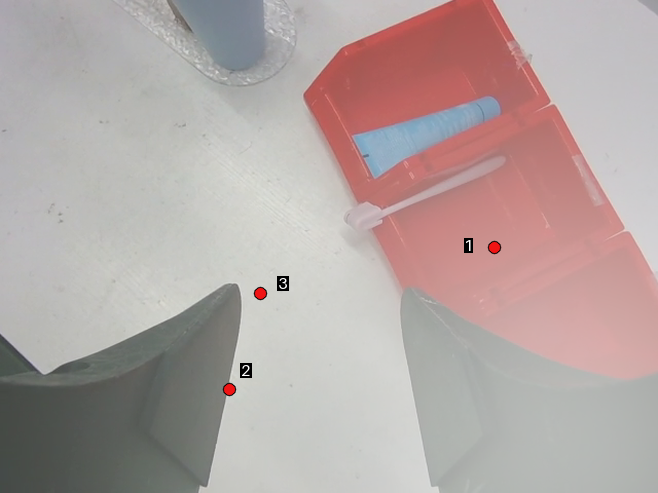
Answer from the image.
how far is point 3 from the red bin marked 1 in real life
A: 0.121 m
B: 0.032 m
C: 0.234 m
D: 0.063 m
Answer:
C
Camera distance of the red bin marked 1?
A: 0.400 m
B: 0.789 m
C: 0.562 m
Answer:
A
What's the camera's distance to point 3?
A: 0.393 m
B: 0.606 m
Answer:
A
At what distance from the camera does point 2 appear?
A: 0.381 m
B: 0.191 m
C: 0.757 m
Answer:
A
